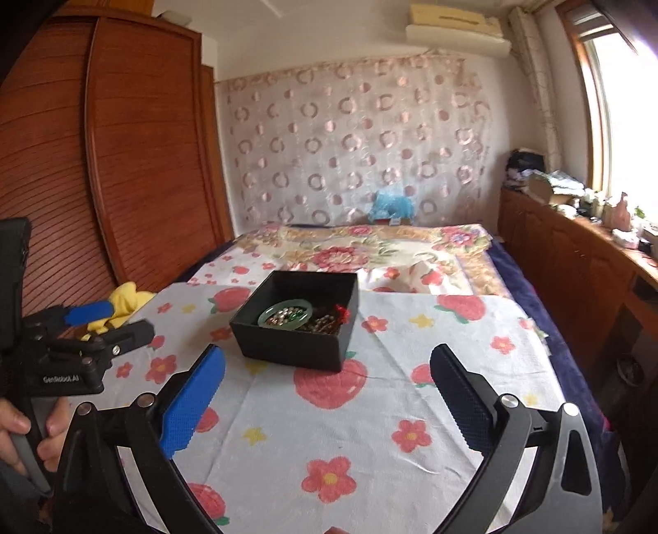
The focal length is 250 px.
Prompt: In this picture, how far from the camera is the point at 486,192?
A: 68.8 inches
B: 132.9 inches
Response: A

Prompt: In terms of distance from the camera, does the point at 311,174 exceed the point at 137,210?
A: No
B: Yes
Response: B

Prompt: From the camera, how far is the point at 149,243?
A: 34.9 inches
B: 74.4 inches
C: 158.5 inches
D: 337.8 inches
Response: A

Prompt: What's the range from the camera to the point at 279,404?
A: 9.1 inches
B: 13.0 inches
C: 6.4 inches
Response: A

Prompt: Am I right that the point at 316,488 is closer to the camera than the point at 398,443, or not?
A: No
B: Yes
Response: B

